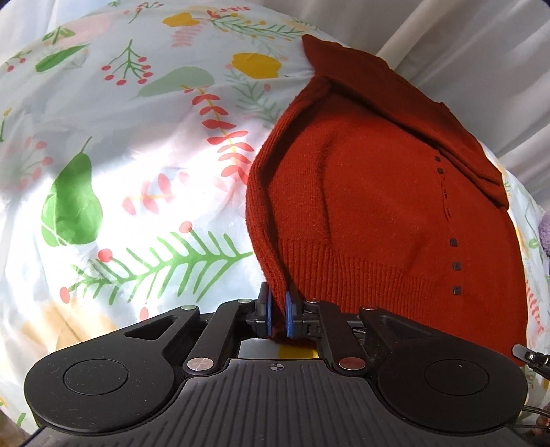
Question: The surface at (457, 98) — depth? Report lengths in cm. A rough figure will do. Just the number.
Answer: 48

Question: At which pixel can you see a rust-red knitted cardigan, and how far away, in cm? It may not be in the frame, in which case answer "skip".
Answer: (378, 192), 24 cm

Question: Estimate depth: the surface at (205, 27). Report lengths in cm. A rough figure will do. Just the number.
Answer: 30

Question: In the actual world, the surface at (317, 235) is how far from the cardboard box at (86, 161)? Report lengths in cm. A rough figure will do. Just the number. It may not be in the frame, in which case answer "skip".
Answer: skip

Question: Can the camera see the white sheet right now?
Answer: yes

